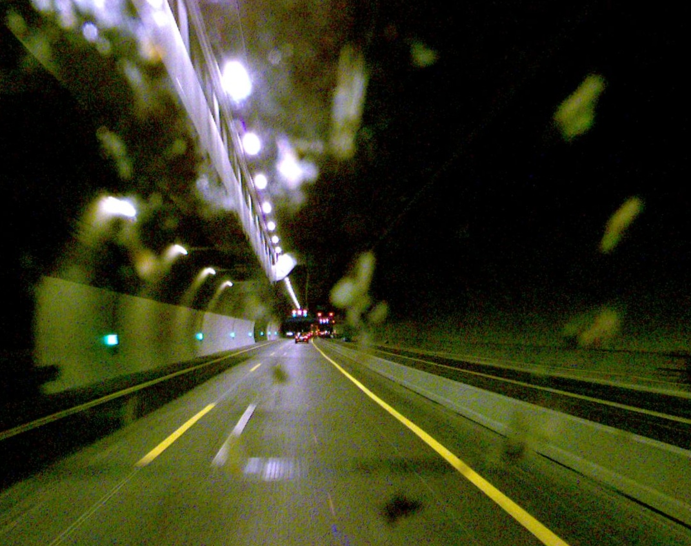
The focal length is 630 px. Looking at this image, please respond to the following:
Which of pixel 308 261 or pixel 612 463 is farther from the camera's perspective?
pixel 308 261

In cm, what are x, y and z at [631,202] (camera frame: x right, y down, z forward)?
(758, -182, 1796)

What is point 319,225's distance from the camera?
3935 cm

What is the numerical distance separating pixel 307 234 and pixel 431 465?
35504 millimetres

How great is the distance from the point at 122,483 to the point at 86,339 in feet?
45.1

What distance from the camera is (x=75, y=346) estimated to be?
1768 centimetres

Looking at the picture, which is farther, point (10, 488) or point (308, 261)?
point (308, 261)

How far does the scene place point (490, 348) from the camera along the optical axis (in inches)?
1329

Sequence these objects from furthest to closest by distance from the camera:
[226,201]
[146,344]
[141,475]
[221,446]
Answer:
1. [146,344]
2. [226,201]
3. [221,446]
4. [141,475]

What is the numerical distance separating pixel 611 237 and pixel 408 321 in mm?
40133

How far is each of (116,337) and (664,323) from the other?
692 inches

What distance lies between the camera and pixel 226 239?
23.8 metres

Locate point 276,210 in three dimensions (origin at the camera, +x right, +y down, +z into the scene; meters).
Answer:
(-3.65, -3.06, 31.87)

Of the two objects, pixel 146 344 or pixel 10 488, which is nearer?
pixel 10 488

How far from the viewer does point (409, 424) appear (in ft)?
33.6

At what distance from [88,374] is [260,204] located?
12.8 meters

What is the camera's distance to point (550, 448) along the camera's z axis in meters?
7.33

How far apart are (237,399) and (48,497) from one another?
8940 millimetres

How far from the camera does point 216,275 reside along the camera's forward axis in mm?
37059

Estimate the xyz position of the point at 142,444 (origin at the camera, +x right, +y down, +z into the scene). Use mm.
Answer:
(-2889, 2388, 8424)

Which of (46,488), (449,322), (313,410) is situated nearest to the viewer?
(46,488)

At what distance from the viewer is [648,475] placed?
17.8ft

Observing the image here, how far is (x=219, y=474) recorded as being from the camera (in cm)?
662
